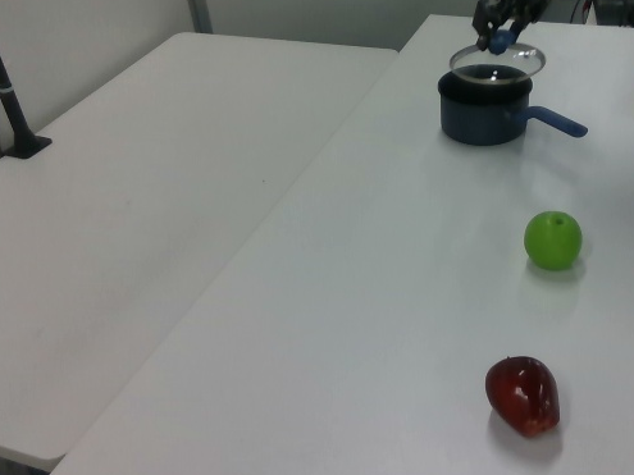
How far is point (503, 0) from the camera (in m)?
1.273
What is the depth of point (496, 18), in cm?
131.4
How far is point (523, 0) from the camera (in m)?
1.256
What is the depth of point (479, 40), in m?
1.347
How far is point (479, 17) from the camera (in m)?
1.294
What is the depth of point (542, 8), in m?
1.338
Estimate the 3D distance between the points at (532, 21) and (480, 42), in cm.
9.9
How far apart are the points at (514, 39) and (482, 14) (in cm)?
11.9
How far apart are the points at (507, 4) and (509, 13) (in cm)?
1.7
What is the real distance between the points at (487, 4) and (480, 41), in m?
0.084
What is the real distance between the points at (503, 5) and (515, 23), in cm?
9.6
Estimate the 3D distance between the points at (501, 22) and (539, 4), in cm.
8.2
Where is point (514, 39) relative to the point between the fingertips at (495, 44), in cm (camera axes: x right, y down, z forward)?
3.4, -0.9, 0.0
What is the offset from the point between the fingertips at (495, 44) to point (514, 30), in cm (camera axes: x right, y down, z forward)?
3.3, -2.3, -0.7
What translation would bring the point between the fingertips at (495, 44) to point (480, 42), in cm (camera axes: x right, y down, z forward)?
-2.9, 0.6, -3.6
